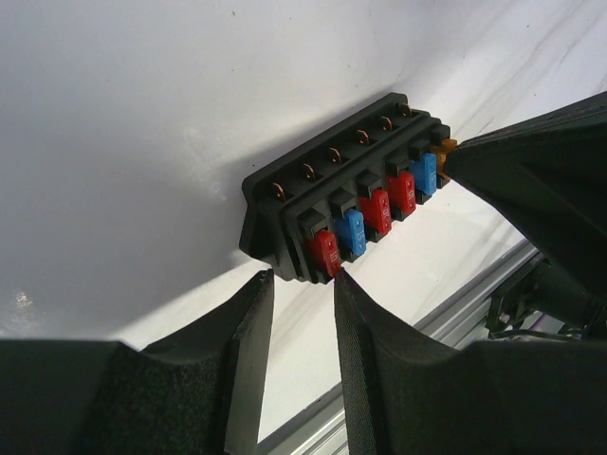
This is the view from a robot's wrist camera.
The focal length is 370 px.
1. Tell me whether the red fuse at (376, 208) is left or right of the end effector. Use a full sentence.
From the hand's current position, the red fuse at (376, 208) is to the right.
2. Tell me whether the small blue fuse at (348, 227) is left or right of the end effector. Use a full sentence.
From the hand's current position, the small blue fuse at (348, 227) is to the right.
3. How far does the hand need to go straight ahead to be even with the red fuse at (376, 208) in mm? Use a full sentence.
The forward distance from the fingertips along the approach axis to the red fuse at (376, 208) is 15 millimetres.
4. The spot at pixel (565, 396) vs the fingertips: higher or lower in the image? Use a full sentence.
The spot at pixel (565, 396) is lower in the image.
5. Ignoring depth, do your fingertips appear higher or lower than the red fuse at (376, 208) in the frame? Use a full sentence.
The fingertips are lower in the frame.
